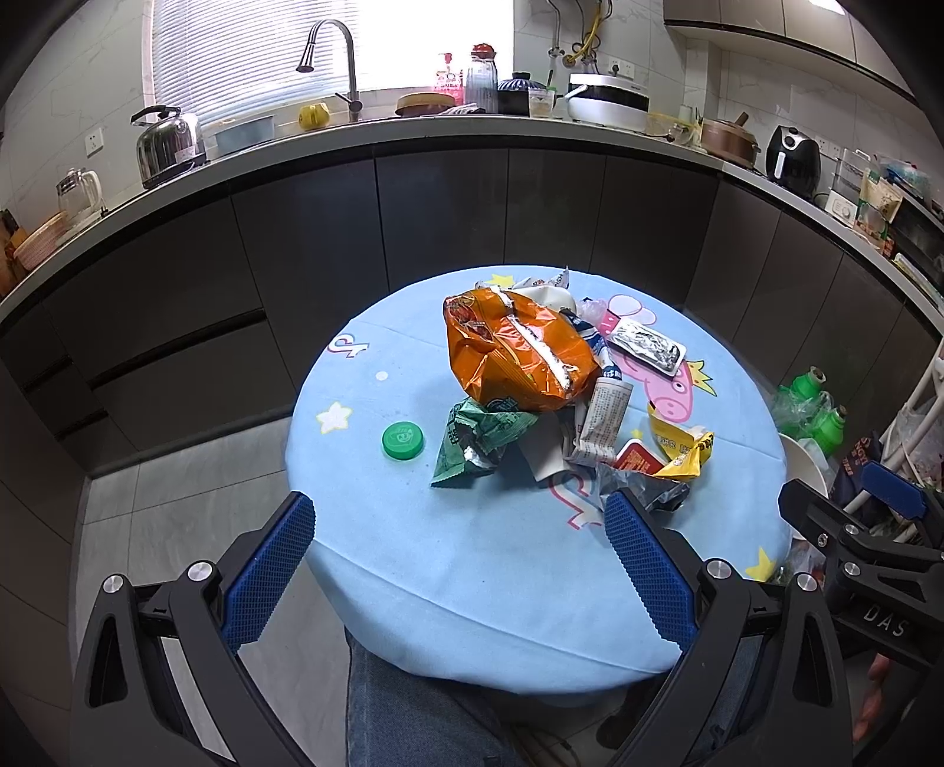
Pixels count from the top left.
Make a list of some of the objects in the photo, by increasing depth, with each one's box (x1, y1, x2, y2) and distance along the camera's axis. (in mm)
green foil wrapper: [431, 398, 538, 484]; 257 mm
yellow snack wrapper: [648, 402, 714, 481]; 268 mm
orange plastic snack bag: [443, 289, 599, 411]; 310 mm
green bottle cap: [382, 421, 424, 460]; 314 mm
silver blister pack: [607, 317, 686, 378]; 401 mm

